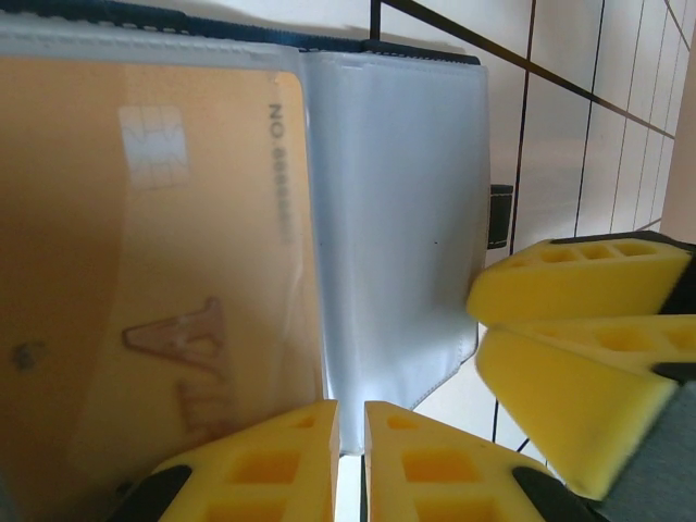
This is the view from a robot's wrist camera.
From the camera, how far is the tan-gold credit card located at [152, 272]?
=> 0.070 m
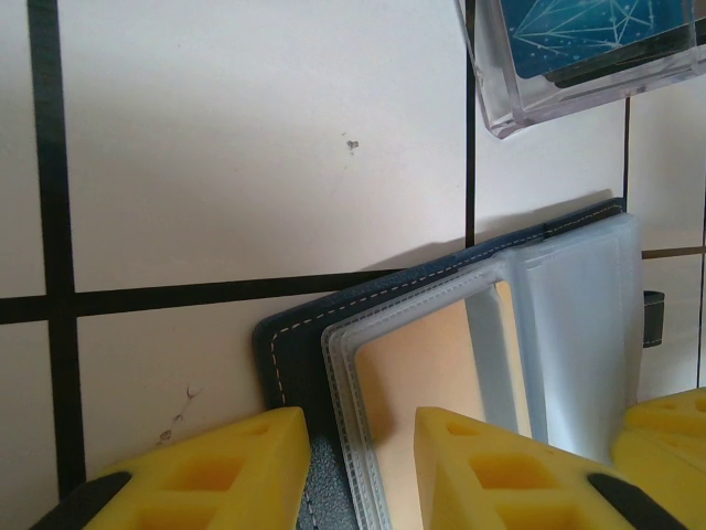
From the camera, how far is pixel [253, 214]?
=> 0.088 m
